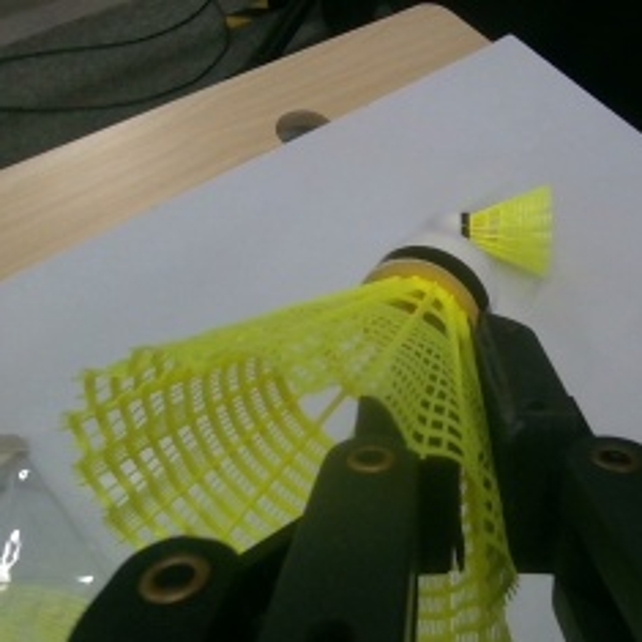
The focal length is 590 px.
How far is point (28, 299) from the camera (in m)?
0.35
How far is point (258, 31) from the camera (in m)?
1.58
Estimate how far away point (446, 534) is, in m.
0.08
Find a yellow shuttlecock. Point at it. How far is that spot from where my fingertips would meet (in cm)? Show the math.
Where the fingertips would meet: at (453, 367), depth ≈ 11.4 cm
Yellow shuttlecock: at (509, 228), depth ≈ 41.1 cm
Ahead = object depth − fingertip depth = 41.1 − 11.4 = 29.7 cm
Right of the fingertips ≈ 6.4 cm
Down from the fingertips ≈ -7.7 cm
Total distance = √(ahead² + right² + down²) = √(29.7² + 6.4² + (-7.7)²) = 31.3 cm
